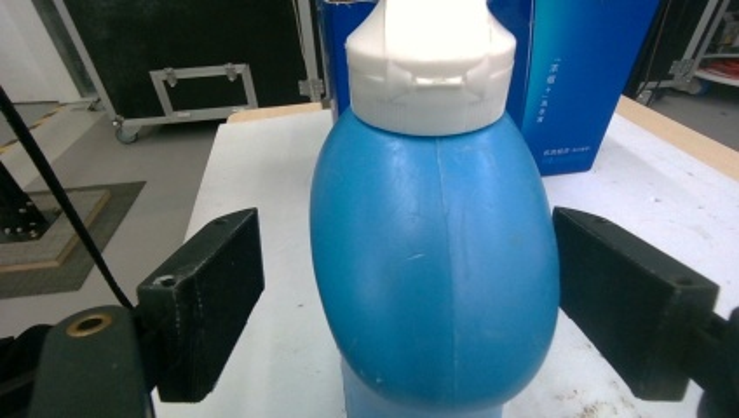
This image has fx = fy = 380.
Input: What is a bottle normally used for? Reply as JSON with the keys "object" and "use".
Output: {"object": "bottle", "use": "holding and pouring or dispensing liquids"}
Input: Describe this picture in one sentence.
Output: A blue plastic bottle with a white cap stands on a white tabletop between the two dark jaws of a gripper, with a blue box behind it and a black case with metal edges in the background.
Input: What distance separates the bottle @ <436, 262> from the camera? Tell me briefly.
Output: Close to 62 mm.
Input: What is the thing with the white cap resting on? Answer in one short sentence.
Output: It is resting on a white tabletop.
